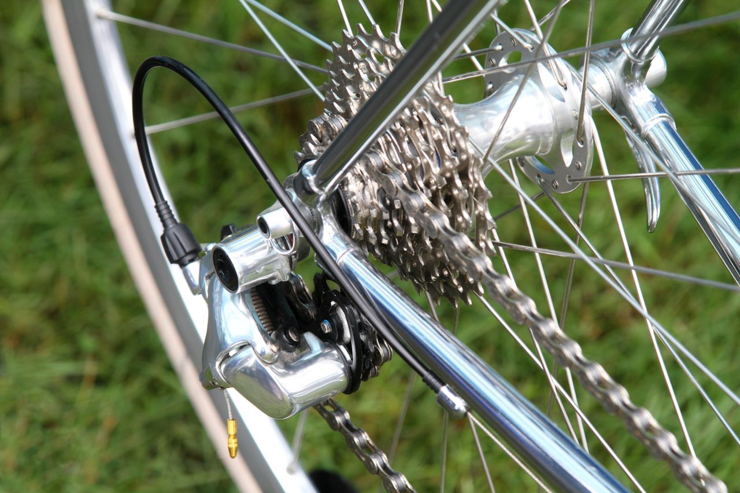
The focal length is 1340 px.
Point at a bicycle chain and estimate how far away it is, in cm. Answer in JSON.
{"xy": [363, 447], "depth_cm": 54.7}
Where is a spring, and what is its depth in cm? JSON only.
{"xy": [261, 311], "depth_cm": 52.8}
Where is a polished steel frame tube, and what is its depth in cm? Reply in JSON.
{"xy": [470, 376], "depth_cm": 46.2}
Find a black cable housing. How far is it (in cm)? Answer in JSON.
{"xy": [277, 192], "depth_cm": 47.8}
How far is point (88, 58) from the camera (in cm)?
74.9
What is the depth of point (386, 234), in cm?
50.3
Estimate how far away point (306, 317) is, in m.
0.523
